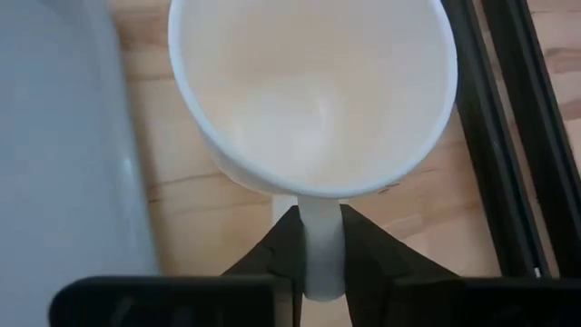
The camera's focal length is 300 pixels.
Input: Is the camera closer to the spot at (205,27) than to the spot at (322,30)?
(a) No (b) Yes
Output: (b)
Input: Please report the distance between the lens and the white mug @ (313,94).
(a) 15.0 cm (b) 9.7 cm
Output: (a)
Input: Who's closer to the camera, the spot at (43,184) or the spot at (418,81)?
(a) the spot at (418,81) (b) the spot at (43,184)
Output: (a)
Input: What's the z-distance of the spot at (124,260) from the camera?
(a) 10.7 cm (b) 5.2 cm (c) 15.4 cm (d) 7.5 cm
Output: (c)
